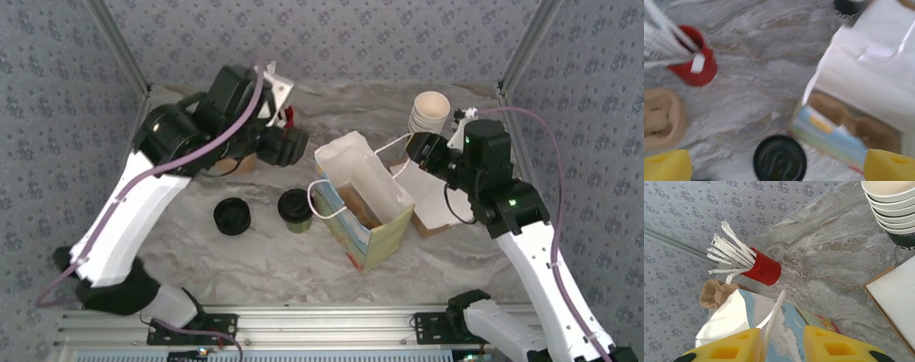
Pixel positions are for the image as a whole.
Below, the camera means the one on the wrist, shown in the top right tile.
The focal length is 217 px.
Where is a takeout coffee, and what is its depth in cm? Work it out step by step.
Location: (780, 162)
Edge pixels: (752, 162), (807, 162)
Apparent span = 807 − 752 = 55 px
Real span ≈ 8.7 cm
Distance = focal length × real span ÷ apparent span = 217 × 8.7 ÷ 55 = 34.3 cm
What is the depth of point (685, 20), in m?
0.574
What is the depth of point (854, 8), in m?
0.512
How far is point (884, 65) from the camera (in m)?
0.287
